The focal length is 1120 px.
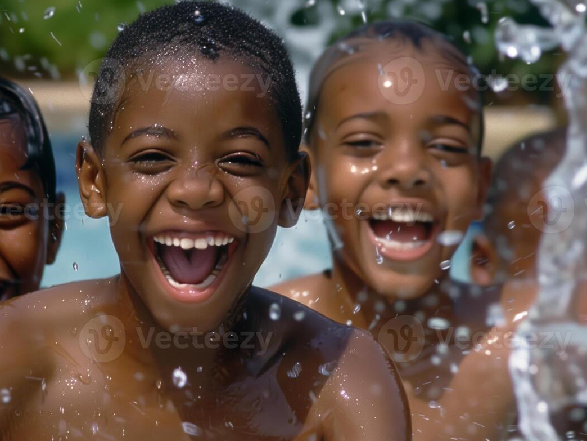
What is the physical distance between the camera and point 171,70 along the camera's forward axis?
219 centimetres

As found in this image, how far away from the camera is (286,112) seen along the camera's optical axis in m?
2.32

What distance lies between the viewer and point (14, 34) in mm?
10677

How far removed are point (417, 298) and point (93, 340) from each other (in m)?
1.15

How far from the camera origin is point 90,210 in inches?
93.1

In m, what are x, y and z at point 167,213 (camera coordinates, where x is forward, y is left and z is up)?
(2.18, 0.25, 0.01)

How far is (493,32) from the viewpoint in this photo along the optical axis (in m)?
9.91

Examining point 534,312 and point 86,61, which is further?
point 86,61

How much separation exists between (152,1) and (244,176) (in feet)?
25.8

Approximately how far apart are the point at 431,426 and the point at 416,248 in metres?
0.50

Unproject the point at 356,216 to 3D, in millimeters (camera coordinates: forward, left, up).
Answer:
(3163, -176, 11)

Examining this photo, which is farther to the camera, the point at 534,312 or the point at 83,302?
the point at 534,312

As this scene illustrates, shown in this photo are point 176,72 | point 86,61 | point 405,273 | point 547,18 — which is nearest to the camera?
point 176,72

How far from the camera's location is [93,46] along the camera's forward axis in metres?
10.6

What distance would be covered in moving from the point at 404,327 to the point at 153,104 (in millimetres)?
1290

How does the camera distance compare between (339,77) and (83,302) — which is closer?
(83,302)

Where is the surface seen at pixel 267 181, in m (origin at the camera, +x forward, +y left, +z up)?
(2.26, 0.05, 0.08)

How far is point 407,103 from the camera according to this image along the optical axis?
3130mm

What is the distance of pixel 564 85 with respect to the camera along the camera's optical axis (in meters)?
4.28

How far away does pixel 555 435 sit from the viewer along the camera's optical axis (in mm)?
3353

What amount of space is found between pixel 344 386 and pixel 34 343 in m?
0.64

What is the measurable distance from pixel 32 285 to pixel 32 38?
8.04m

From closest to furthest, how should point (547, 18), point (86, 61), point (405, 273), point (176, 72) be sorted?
point (176, 72) → point (405, 273) → point (547, 18) → point (86, 61)
